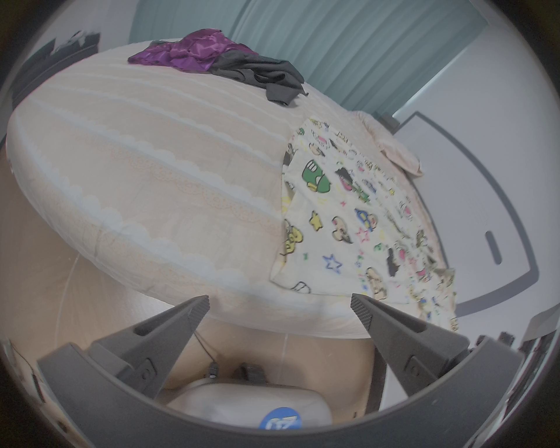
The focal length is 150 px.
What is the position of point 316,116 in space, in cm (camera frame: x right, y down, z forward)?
(10.9, -32.1, 38.8)

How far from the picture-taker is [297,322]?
0.141m

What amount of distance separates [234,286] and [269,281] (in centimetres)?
3.0

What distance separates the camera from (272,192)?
166mm

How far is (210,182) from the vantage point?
13.5cm

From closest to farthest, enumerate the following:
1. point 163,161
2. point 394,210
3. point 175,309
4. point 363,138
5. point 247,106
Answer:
point 175,309
point 163,161
point 247,106
point 394,210
point 363,138

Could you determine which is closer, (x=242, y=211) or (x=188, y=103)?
(x=242, y=211)

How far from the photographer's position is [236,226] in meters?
0.129

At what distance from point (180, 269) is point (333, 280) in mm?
140

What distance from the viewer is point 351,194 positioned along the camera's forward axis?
0.781 ft

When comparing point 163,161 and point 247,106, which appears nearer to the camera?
point 163,161

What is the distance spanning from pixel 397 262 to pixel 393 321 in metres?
0.249

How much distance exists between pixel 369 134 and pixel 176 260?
106.4 centimetres

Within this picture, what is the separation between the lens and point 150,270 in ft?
0.318

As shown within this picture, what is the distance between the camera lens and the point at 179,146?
13.5 cm

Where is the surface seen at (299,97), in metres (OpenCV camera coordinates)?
(0.077, -0.486, 0.471)

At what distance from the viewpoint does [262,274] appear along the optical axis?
4.84 inches

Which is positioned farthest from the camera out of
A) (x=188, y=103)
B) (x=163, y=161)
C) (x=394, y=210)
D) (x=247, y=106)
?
(x=394, y=210)

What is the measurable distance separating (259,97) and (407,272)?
0.507m

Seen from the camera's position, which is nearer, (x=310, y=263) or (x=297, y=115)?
(x=310, y=263)

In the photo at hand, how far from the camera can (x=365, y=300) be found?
7.8 cm

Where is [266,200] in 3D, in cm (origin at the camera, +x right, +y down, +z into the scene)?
(-1.4, -2.5, 15.7)

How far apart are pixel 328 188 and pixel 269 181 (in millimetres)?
87
